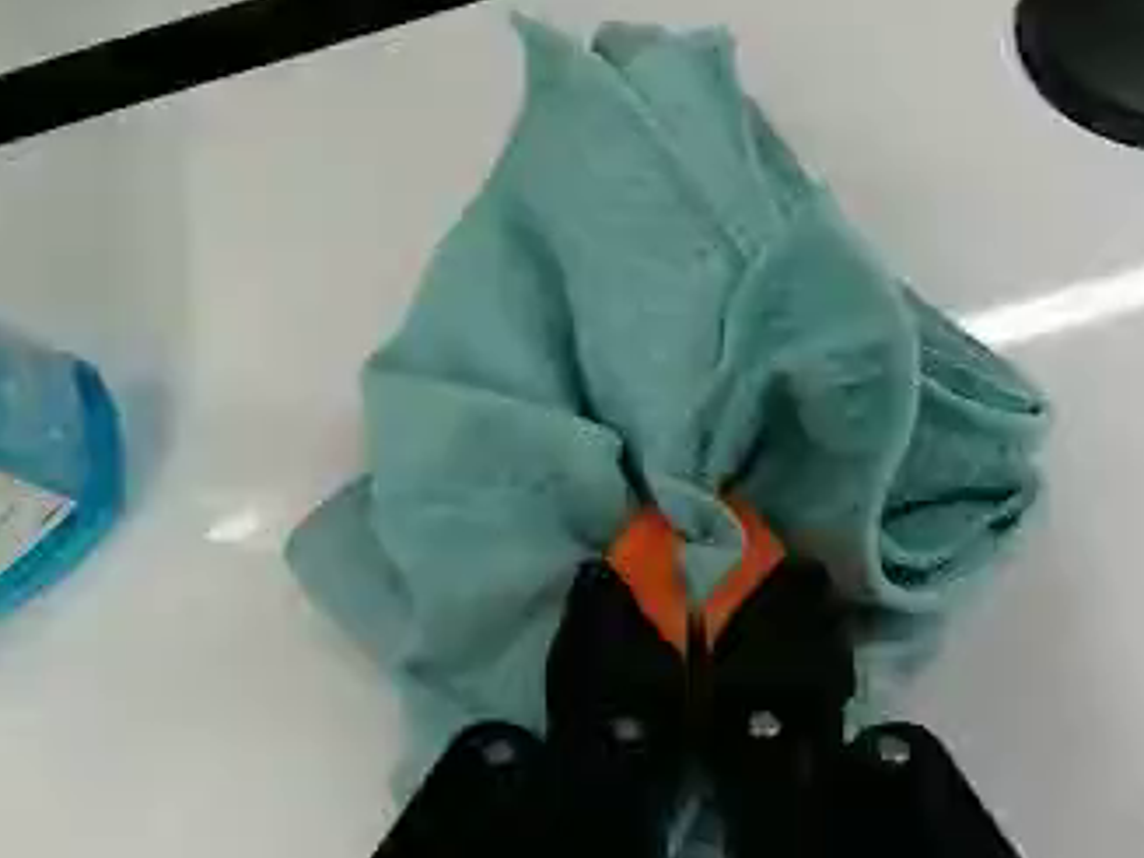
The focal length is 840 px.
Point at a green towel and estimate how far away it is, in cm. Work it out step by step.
Pixel: (652, 316)
Edges: (403, 328), (959, 577)
Size in pixels = √((959 − 403)² + (577 − 328)²) = 609 px
Real size ≈ 11.7 cm
Distance from the camera = focal length × real size / size in pixels = 840 × 11.7 / 609 = 16.1 cm
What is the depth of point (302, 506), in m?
0.234
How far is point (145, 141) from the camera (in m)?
0.288
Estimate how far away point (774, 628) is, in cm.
12.8
